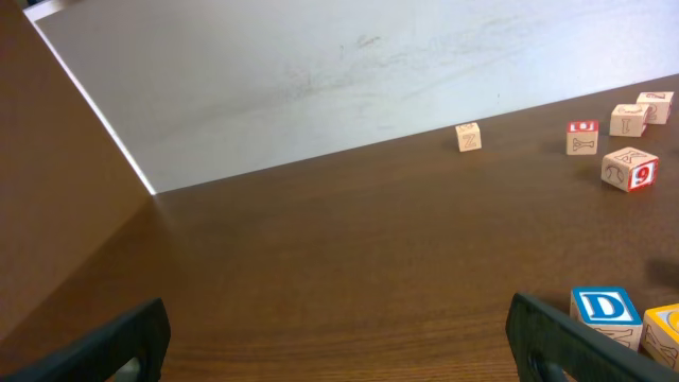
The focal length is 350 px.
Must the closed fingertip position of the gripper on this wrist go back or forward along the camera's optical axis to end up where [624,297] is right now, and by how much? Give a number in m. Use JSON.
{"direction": "forward", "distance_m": 0.125}

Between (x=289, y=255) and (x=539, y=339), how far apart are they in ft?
1.160

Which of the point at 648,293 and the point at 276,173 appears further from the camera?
the point at 276,173

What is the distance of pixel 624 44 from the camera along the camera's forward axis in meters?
0.501

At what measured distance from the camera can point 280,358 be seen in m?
0.293

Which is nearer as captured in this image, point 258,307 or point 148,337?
point 148,337

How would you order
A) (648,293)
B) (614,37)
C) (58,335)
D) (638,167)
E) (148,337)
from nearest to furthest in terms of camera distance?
1. (148,337)
2. (648,293)
3. (638,167)
4. (58,335)
5. (614,37)

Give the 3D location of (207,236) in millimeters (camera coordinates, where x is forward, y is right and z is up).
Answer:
(517, -199, -66)

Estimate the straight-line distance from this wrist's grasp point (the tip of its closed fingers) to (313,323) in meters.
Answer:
0.238

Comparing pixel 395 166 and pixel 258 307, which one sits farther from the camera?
pixel 395 166

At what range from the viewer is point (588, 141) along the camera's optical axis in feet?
1.320

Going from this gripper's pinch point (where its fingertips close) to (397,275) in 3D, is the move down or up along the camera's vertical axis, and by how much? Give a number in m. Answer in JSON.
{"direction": "down", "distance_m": 0.048}

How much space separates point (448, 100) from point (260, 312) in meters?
0.438

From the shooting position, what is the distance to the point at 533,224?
0.341 meters

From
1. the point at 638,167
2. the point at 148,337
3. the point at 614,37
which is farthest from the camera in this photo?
the point at 614,37

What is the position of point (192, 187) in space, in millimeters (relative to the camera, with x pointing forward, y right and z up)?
(707, -304, 10)

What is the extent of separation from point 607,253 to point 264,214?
411 millimetres

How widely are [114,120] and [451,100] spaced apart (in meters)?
0.627

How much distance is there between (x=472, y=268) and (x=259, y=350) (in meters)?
0.207

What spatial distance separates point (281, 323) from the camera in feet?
1.073

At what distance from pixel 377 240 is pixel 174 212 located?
419 millimetres

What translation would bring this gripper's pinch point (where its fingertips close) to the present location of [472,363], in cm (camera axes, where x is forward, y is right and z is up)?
(14.7, 9.5, -8.8)

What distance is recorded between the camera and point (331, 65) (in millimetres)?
560

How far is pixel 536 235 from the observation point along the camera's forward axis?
32.7cm

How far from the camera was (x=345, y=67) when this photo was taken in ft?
1.834

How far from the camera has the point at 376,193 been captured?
476 mm

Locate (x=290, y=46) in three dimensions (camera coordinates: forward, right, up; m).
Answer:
(0.552, -0.080, 0.234)
